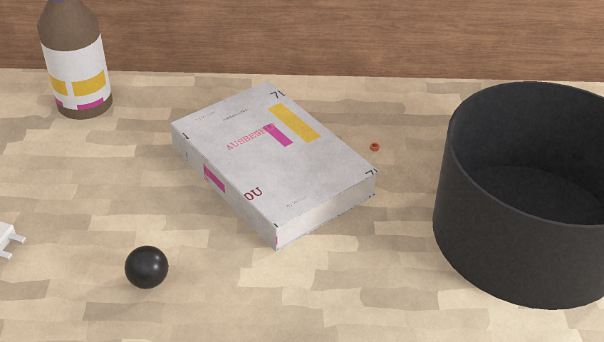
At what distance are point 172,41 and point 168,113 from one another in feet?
1.344

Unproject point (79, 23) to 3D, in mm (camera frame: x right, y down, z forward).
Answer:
(-238, -158, 795)

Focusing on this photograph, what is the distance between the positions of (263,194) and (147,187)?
5.39 inches

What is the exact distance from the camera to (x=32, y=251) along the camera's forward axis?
72.0cm

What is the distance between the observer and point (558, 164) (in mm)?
804

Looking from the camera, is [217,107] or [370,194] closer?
[370,194]

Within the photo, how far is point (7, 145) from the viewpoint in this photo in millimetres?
831

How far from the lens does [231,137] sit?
0.799m

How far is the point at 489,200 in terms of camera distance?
2.066 ft

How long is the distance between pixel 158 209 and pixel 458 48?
0.691 meters

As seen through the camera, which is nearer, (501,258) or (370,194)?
(501,258)

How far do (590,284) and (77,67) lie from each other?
0.570 meters

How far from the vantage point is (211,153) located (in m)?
0.779

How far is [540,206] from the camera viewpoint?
77.6cm

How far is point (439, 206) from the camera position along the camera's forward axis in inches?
28.36

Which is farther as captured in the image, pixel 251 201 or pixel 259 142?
pixel 259 142

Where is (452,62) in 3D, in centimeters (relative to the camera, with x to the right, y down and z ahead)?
(26.0, -18.7, 128.2)

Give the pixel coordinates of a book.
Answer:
[273, 163]
